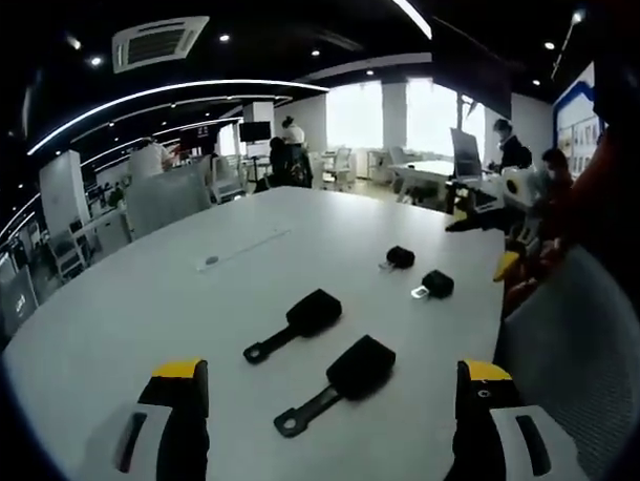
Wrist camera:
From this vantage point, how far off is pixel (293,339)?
11.3 inches
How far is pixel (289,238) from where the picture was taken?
22.9 inches
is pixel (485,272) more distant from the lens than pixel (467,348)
yes
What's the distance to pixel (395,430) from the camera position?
6.2 inches
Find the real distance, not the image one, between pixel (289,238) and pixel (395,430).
19.5 inches
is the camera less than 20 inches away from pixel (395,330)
yes
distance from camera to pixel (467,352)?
8.9 inches
